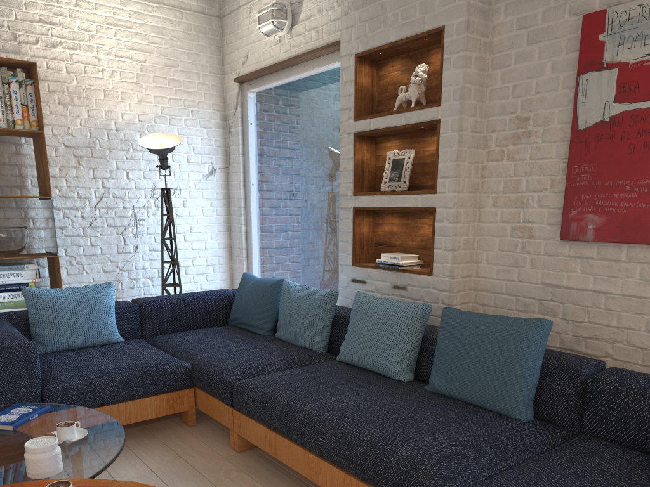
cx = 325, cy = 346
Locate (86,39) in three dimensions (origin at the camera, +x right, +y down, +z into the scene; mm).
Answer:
(-1779, -2286, 4118)

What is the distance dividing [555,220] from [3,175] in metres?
3.71

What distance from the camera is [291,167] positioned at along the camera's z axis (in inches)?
174

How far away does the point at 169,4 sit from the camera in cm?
443

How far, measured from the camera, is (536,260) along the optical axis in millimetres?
2749

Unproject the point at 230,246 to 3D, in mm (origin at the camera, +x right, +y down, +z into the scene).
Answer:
(-887, -938, 5173)

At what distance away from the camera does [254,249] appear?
498cm

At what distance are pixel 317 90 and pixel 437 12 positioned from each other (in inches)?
54.6

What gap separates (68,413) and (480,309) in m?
2.13

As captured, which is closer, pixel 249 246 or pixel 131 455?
pixel 131 455

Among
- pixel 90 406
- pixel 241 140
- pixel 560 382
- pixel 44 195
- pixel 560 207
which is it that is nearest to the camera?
pixel 560 382

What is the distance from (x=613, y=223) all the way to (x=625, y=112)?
45 centimetres

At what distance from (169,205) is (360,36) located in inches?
76.9

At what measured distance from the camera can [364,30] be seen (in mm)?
3191

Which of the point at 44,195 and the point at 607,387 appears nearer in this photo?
the point at 607,387

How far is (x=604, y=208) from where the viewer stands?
95.2 inches

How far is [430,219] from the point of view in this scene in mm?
3240

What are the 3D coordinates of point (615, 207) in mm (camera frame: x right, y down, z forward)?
(1250, -598, 2382)

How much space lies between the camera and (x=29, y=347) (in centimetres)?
265

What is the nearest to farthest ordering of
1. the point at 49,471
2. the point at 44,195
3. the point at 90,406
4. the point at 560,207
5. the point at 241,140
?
the point at 49,471
the point at 560,207
the point at 90,406
the point at 44,195
the point at 241,140

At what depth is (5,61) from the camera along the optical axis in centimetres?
354

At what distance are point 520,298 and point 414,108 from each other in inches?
46.2

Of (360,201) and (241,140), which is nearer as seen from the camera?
(360,201)
